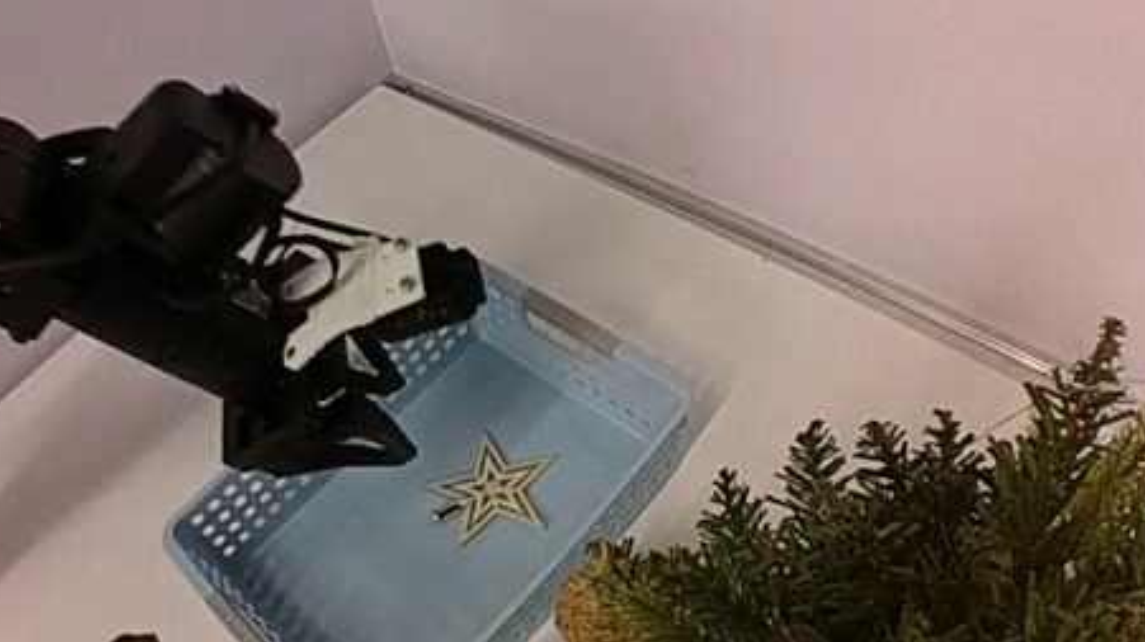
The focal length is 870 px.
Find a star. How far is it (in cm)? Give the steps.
Position in the image: (496, 491)
Opposite edges: (441, 496), (541, 476)
Size in pixels = sqrt((541 - 441)^2 + (496 - 476)^2) = 102 px
Actual size: about 7.1 cm
Depth = focal length * actual size / size in pixels = 870 * 7.1 / 102 = 60.6 cm
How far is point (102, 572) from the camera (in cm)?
59.5
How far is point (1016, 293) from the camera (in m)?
0.56
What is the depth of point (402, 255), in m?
0.39
